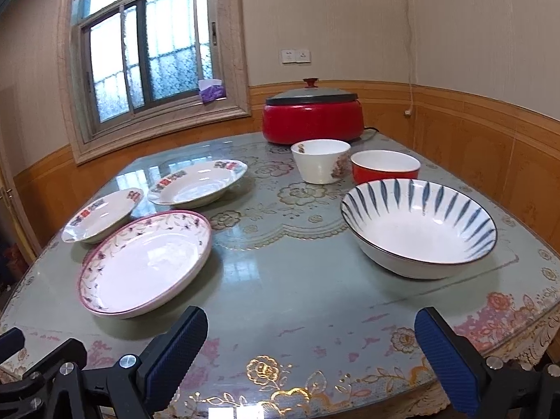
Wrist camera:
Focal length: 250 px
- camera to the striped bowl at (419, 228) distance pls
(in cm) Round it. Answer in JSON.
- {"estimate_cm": 31}
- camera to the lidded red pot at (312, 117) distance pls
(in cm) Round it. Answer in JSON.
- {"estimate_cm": 64}
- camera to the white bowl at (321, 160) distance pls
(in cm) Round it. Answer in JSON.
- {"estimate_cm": 43}
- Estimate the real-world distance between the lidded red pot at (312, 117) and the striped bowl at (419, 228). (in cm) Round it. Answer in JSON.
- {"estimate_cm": 47}
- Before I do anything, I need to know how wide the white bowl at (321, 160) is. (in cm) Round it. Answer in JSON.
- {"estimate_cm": 9}
